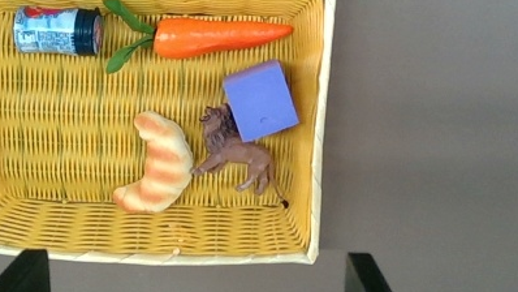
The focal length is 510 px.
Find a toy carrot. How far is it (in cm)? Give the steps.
Location: (178, 38)
Endpoints: (143, 34), (291, 28)
Size in the image = √((291 - 143)² + (34 - 28)²) = 148 px
Actual size ≈ 15.6 cm
Distance from the camera = focal length × actual size / size in the image = 510 × 15.6 / 148 = 53.8 cm
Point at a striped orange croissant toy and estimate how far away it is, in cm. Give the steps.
Location: (168, 166)
Endpoints: (144, 212), (170, 122)
Size in the image = √((170 - 144)² + (212 - 122)²) = 94 px
Actual size ≈ 10.3 cm
Distance from the camera = focal length × actual size / size in the image = 510 × 10.3 / 94 = 55.9 cm
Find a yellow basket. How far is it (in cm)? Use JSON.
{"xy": [40, 137], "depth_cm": 56.7}
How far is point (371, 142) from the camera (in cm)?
56.6
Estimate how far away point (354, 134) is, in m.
0.56
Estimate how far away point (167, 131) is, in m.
0.54
